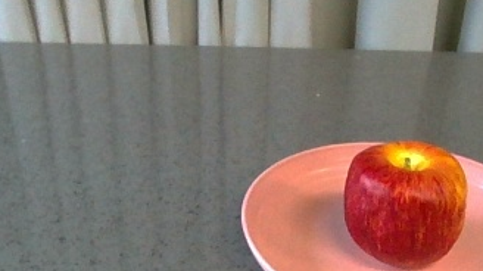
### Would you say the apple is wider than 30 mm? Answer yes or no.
Yes.

